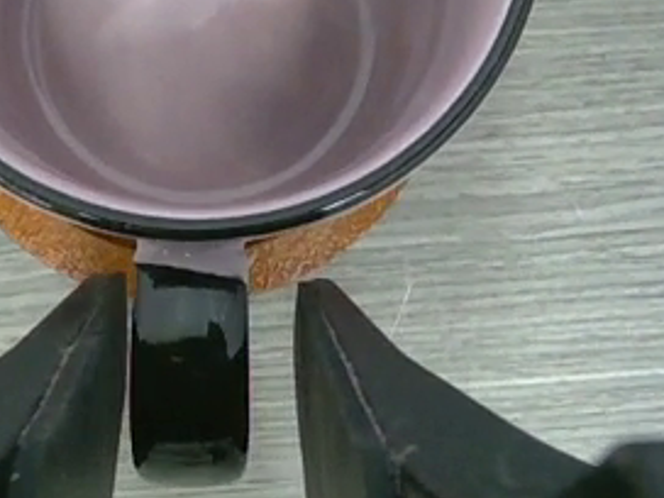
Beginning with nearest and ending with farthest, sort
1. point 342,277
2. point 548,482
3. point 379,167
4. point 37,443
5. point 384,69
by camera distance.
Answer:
1. point 548,482
2. point 37,443
3. point 379,167
4. point 384,69
5. point 342,277

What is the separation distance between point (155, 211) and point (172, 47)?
0.143 feet

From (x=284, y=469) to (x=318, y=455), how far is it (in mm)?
90

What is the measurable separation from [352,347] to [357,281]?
0.334 feet

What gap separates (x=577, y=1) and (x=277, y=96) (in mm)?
101

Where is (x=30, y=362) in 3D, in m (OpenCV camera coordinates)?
(-0.033, 0.012, 0.103)

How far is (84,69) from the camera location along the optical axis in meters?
0.145

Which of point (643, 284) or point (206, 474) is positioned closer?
point (206, 474)

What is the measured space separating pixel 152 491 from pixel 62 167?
3.72 inches

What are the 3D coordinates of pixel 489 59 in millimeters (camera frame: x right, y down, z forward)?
(18, -22, 110)

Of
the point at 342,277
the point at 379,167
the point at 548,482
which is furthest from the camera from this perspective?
the point at 342,277

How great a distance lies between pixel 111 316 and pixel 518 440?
0.065 meters

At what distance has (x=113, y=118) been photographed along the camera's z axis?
14.6cm

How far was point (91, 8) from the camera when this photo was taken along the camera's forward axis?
0.475 feet

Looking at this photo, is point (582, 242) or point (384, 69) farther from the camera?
point (582, 242)

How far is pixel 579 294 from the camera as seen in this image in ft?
0.716

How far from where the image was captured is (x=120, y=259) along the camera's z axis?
192mm

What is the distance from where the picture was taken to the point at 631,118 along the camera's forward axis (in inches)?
8.67

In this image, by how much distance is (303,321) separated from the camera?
13.9 cm

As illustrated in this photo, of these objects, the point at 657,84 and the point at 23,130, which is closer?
the point at 23,130

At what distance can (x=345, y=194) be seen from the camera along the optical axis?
0.371ft

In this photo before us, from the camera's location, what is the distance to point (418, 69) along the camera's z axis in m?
0.132

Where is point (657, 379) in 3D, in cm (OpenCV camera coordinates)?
(7.0, 2.8, 22.0)
